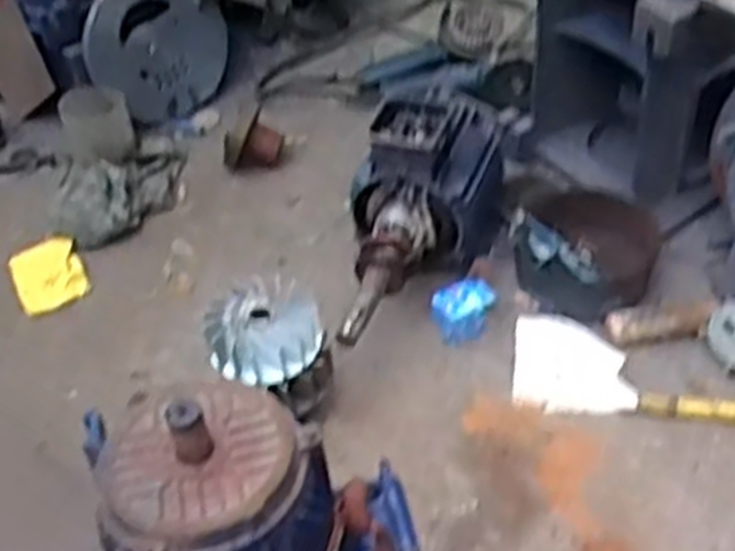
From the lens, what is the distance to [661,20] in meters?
1.21

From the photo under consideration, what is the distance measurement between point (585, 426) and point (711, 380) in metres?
0.18

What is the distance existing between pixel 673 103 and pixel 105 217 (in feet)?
2.66

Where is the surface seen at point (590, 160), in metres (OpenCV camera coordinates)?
(0.343, -0.177, 1.560)

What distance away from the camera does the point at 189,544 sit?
690mm

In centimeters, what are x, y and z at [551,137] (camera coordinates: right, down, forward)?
(29.2, -21.9, 160.8)

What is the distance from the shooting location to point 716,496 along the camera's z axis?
44.11 inches

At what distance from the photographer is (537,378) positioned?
126.8cm

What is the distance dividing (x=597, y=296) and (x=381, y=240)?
0.29 meters

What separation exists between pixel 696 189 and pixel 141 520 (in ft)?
3.38

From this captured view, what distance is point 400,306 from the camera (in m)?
1.36

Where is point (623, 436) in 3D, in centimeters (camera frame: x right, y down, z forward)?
(30.2, 19.1, 119.4)

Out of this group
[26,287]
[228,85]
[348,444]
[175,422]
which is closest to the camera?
[175,422]

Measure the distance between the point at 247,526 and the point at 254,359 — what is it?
1.504ft

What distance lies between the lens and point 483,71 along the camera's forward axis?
67.35 inches

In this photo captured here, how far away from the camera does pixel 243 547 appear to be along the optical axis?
2.263 feet

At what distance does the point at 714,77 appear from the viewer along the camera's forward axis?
1381 millimetres

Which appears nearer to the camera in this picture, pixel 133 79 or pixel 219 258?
pixel 219 258

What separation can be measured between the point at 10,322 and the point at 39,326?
62 millimetres

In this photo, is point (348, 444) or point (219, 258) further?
point (219, 258)

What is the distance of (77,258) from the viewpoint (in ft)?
4.68

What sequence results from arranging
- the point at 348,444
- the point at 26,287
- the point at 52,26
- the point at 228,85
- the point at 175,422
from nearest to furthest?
the point at 175,422
the point at 348,444
the point at 26,287
the point at 52,26
the point at 228,85

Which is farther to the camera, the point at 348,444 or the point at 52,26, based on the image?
the point at 52,26
